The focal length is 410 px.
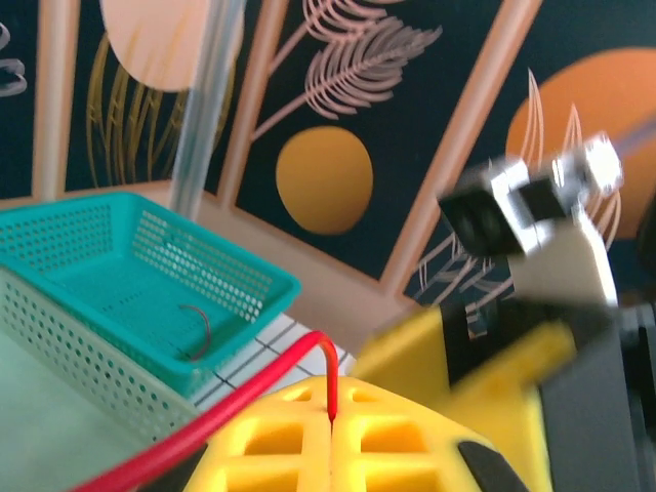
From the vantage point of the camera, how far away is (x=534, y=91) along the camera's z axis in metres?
0.518

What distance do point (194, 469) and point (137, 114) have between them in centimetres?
67.6

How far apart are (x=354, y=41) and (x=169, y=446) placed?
0.640 meters

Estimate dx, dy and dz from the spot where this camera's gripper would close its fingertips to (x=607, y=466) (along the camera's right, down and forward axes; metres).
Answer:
(0.081, 0.030, 0.025)

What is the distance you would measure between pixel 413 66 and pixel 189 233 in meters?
0.419

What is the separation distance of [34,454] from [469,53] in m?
0.662

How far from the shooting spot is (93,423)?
405mm

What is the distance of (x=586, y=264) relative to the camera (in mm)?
173

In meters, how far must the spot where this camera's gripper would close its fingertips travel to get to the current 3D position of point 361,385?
0.012

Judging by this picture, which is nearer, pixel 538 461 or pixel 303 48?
pixel 538 461

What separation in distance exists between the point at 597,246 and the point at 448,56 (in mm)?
463

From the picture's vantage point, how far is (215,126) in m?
0.732

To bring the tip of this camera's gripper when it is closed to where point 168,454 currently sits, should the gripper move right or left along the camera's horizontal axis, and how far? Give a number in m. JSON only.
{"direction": "left", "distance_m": 0.025}

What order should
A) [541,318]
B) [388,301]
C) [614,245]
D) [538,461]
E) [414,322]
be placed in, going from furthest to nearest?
1. [388,301]
2. [614,245]
3. [414,322]
4. [541,318]
5. [538,461]

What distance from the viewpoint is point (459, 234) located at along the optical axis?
20.4cm

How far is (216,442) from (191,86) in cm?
73.5

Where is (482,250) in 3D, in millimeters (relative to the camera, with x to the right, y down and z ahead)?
(77, 1, 198)

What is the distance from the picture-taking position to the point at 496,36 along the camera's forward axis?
52.1cm

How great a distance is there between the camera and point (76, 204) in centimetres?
58.0

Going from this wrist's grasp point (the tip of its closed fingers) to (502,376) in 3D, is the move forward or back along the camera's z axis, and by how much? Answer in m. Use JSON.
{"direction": "forward", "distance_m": 0.041}

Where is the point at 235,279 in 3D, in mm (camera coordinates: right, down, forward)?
(-139, 47, 622)

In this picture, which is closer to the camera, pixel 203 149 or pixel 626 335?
pixel 626 335

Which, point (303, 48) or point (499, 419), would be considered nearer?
point (499, 419)

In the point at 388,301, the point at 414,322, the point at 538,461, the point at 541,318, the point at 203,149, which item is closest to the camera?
the point at 538,461

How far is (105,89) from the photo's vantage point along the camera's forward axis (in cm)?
56.1

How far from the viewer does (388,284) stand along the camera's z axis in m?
0.669

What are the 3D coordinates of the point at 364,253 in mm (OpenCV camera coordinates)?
(64, 9, 675)
